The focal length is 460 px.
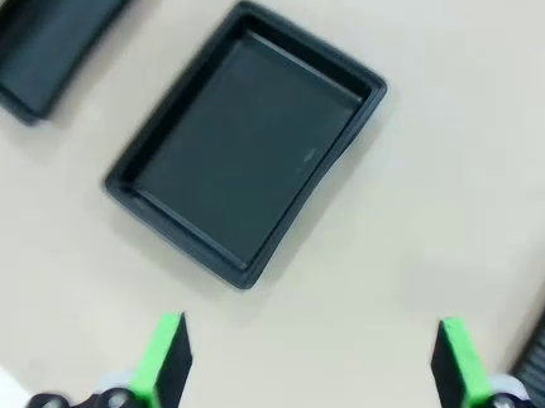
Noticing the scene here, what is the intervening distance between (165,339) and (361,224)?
9.49 inches

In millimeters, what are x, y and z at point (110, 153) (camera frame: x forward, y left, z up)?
(363, 137, 42)

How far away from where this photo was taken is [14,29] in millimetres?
387

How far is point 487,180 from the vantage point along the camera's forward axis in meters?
0.338

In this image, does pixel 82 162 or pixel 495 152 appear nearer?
pixel 495 152

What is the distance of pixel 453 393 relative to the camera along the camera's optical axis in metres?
0.107

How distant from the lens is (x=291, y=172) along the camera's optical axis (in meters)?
0.348

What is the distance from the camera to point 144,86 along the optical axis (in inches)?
14.49

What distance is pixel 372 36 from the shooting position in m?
0.360

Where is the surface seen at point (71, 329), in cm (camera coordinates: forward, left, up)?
(34.8, 17.2, -10.5)

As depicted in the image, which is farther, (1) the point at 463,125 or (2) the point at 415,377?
(1) the point at 463,125

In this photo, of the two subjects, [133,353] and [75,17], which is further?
[75,17]

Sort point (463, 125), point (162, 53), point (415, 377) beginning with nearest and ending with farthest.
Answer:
point (415, 377), point (463, 125), point (162, 53)

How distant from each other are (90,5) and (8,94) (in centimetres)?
11.4

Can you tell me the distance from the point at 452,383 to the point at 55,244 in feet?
1.123

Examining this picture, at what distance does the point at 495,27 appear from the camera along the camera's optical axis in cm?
35.4

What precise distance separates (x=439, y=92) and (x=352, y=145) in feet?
0.291

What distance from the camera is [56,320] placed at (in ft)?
1.148

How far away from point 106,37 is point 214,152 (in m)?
0.156

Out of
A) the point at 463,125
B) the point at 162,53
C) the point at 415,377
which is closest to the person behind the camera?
the point at 415,377

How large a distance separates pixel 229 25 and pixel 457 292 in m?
0.278

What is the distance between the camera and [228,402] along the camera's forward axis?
1.089ft

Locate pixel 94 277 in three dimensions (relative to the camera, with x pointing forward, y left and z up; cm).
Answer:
(35.2, 14.8, -6.0)
